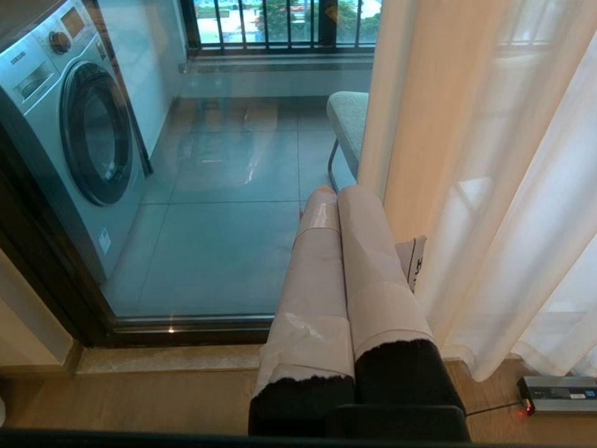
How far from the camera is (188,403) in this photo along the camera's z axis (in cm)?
119.4

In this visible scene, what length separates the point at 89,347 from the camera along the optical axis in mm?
1311

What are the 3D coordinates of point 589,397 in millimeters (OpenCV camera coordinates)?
(856, 509, 1151)

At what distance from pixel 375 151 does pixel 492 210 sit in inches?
9.63

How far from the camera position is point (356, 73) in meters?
0.700

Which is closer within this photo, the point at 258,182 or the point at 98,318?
the point at 258,182

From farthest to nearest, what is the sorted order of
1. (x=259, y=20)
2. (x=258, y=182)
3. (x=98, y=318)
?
(x=98, y=318), (x=258, y=182), (x=259, y=20)

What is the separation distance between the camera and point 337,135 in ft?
2.614

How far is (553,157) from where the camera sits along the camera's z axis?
0.692 m

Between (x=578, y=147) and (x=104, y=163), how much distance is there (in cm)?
91.0

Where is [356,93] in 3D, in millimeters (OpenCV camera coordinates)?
(105, -236, 730)

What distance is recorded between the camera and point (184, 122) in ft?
2.583

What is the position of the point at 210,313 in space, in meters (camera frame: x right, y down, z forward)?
(-0.281, 0.289, 1.289)

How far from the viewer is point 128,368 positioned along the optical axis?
126.7 centimetres

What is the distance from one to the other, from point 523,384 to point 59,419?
138.4cm

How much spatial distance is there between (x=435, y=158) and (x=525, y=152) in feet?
0.440

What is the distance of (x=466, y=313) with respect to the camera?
1079 mm

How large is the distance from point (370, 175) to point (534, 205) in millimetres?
387

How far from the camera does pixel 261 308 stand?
4.137 feet

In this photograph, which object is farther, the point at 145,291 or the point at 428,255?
the point at 145,291

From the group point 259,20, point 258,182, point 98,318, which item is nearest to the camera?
point 259,20

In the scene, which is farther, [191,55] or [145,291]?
[145,291]

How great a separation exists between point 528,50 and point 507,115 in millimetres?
93
